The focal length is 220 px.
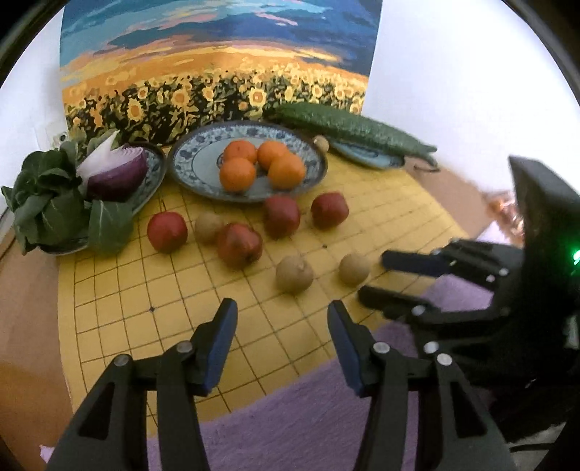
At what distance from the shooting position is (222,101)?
0.821ft

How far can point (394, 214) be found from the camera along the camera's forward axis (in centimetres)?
22.8

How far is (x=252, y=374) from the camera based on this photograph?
0.380 feet

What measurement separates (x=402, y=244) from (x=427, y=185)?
7.44 inches

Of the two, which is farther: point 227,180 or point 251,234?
point 227,180

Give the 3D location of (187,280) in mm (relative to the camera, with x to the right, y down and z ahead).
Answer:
(-66, 24, 146)

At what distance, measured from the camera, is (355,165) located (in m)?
0.280

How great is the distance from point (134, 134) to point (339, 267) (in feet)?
0.974

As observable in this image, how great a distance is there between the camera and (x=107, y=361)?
98 millimetres

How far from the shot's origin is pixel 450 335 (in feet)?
0.294

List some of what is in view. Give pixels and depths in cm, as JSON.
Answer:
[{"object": "yellow grid board", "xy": [120, 290], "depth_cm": 13.0}, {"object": "red onion", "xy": [116, 174], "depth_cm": 13.2}]

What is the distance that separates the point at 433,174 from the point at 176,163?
43.3 centimetres

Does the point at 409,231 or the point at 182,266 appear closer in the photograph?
the point at 182,266

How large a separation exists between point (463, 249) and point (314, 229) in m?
0.133

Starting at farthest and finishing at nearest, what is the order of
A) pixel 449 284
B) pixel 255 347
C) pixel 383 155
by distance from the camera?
pixel 383 155, pixel 449 284, pixel 255 347

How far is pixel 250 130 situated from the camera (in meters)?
0.275

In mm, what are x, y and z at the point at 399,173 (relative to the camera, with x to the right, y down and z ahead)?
(185, -114, 295)

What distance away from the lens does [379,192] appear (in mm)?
249
